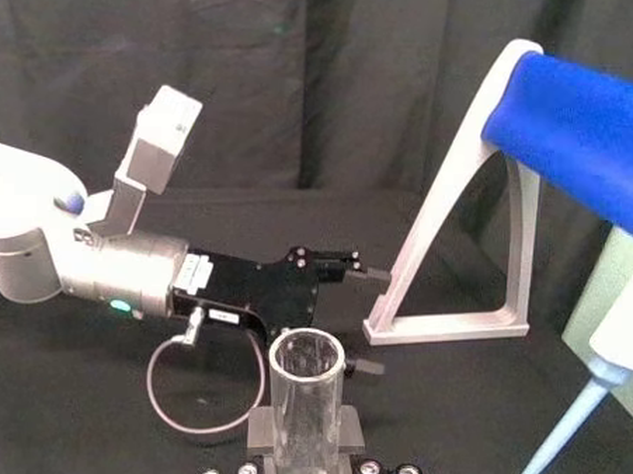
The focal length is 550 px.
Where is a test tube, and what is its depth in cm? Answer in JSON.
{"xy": [305, 355], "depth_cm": 13.2}
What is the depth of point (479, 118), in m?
0.434
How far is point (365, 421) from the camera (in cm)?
45.6
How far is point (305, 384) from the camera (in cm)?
12.1
